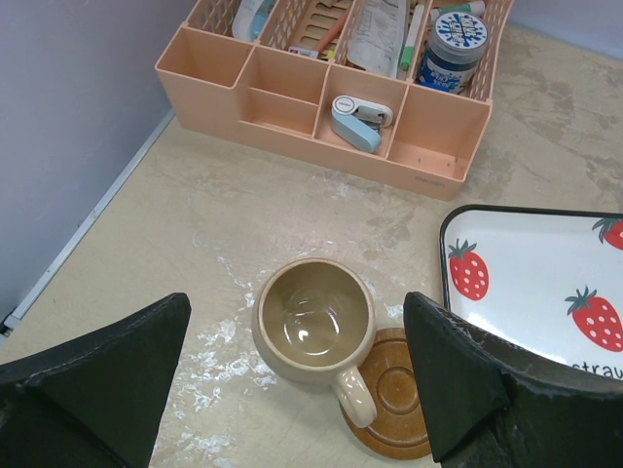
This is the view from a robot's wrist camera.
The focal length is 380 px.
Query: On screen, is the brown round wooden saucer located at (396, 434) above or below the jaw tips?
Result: Below
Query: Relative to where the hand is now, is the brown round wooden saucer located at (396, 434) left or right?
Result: Right
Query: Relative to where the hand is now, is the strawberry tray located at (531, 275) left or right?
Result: Right
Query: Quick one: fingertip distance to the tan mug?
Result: 21 centimetres
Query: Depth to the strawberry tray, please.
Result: 39 centimetres
